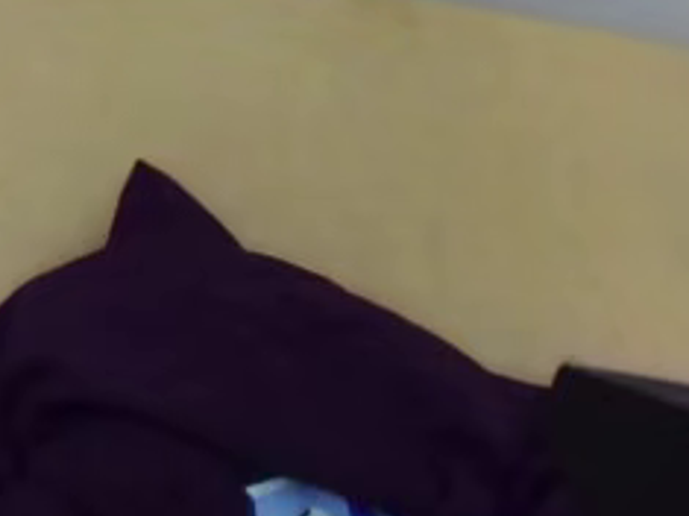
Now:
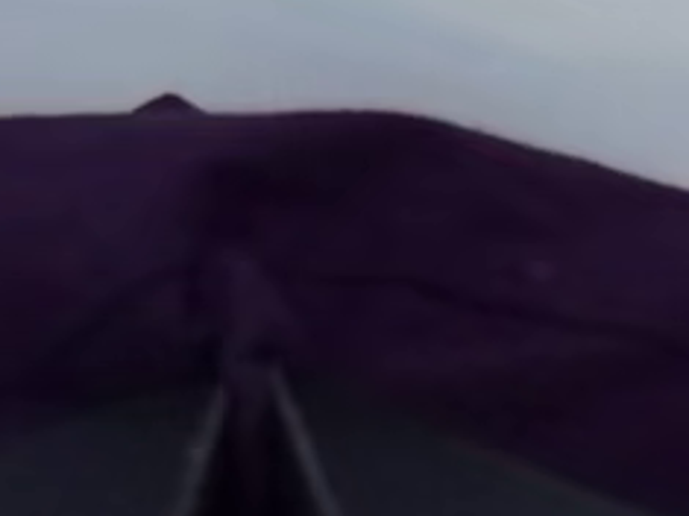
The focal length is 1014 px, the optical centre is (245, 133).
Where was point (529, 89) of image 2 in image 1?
out of view
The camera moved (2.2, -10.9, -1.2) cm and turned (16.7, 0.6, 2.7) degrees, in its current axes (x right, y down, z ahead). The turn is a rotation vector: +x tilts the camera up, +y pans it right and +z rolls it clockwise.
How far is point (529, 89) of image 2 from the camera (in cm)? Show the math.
In image 1: out of view, so can't triangulate
Depth by eye ≈ 51.0 cm
